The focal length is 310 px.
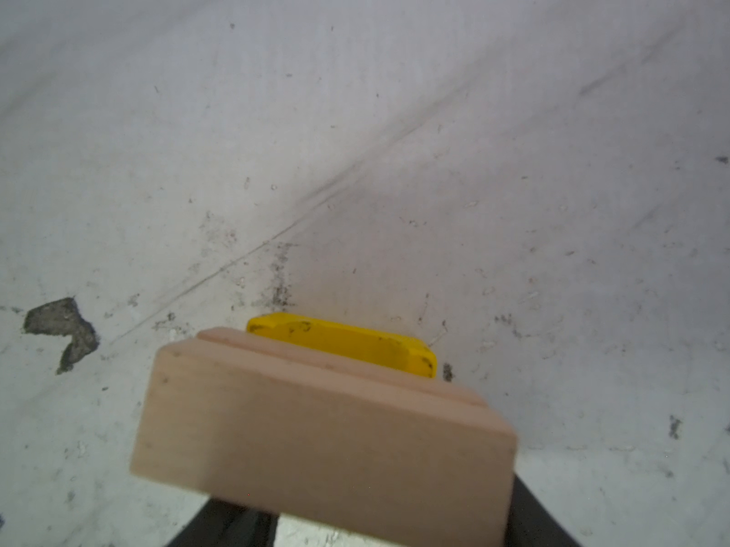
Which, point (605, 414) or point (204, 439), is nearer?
point (204, 439)

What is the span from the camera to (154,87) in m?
0.128

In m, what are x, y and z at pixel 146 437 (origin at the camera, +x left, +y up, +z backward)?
(0.043, -0.031, -0.062)

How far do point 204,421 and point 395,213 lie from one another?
8.9 cm

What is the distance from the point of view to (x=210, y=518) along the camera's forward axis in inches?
2.46

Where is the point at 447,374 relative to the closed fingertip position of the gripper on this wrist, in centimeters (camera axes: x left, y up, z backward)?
(-3.2, 1.2, -2.2)

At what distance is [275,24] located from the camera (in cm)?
12.7

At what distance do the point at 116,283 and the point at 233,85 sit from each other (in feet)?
0.295

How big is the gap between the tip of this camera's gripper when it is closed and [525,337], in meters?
0.070

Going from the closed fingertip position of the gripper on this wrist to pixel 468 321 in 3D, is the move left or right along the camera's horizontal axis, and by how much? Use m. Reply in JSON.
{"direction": "right", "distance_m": 0.040}

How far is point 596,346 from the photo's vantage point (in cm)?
11.6

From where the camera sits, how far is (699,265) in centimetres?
11.6

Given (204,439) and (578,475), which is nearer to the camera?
(204,439)

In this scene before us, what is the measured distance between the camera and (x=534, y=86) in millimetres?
121

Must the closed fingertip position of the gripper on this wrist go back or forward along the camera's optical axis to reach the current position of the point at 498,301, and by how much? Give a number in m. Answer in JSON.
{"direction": "forward", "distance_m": 0.023}

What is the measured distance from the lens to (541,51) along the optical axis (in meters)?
0.122

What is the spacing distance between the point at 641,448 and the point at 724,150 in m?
0.111

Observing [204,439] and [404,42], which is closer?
[204,439]

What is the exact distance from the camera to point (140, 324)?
12.4 cm

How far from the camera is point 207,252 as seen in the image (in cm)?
12.4

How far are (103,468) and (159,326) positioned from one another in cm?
5.5

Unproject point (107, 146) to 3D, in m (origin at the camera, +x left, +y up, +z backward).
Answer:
(0.107, 0.050, -0.128)

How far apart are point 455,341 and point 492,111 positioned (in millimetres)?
87

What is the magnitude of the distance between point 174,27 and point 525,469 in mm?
218

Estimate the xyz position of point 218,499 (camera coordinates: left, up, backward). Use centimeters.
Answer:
(3.2, -4.6, -6.8)
